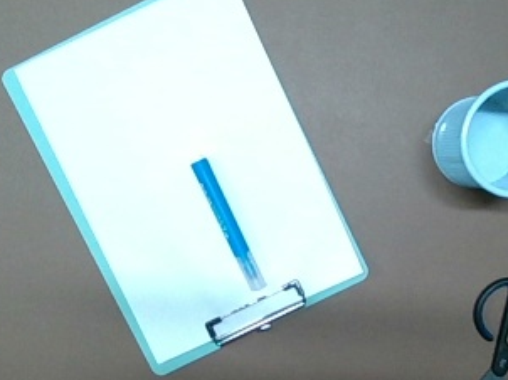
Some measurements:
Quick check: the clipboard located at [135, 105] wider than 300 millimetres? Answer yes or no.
No
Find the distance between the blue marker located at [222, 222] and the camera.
583 millimetres
